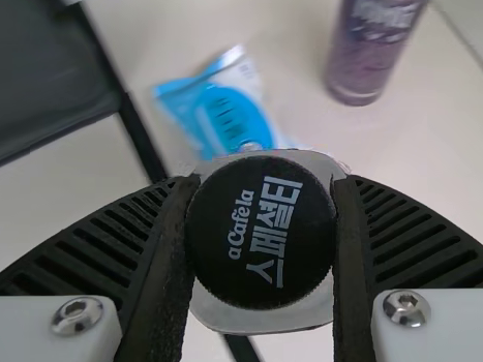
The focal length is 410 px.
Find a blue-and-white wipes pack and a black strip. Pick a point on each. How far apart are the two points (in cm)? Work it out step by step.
Blue-and-white wipes pack: at (215, 103), depth ≈ 30.0 cm
Black strip: at (243, 351), depth ≈ 30.2 cm
Offset across the image ≈ 18.5 cm
Depth offset = 30.2 − 30.0 = 0.2 cm
Straight-line distance = √(offset across the image² + depth offset²) = √(18.5² + 0.2²) = 18.5 cm
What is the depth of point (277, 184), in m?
0.10
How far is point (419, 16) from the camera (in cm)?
25.5
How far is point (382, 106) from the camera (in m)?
0.37
